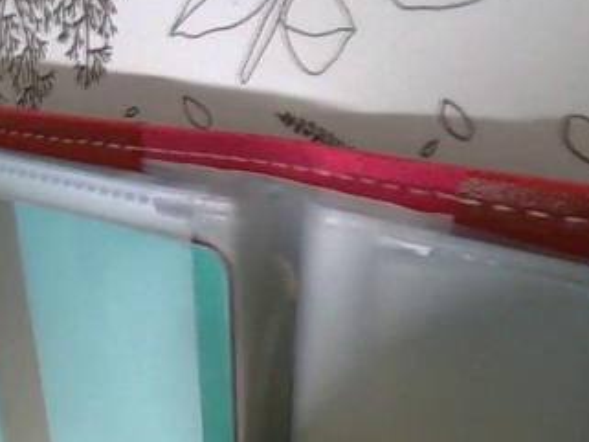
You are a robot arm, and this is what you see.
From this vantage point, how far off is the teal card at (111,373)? 9.4 cm
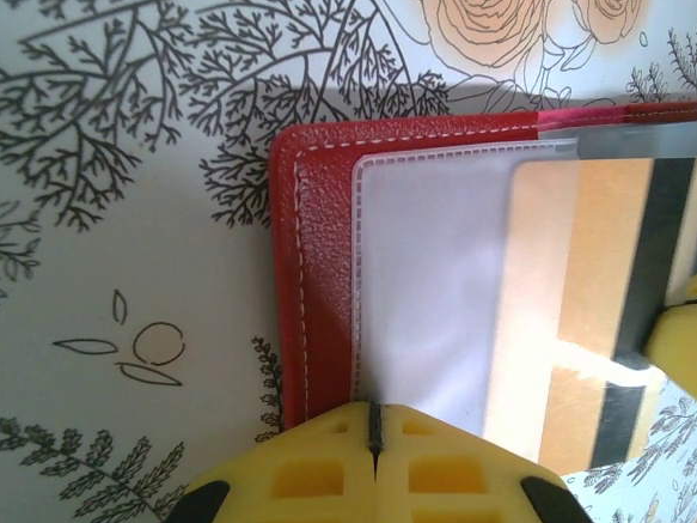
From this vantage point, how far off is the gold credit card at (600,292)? 10.8 cm
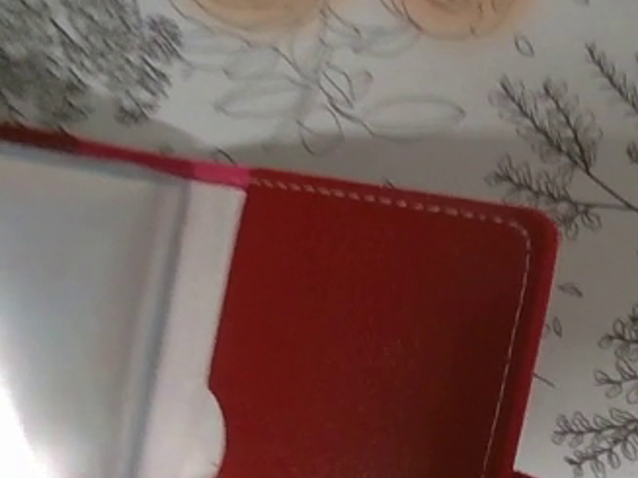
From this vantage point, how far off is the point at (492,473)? 13.5 cm
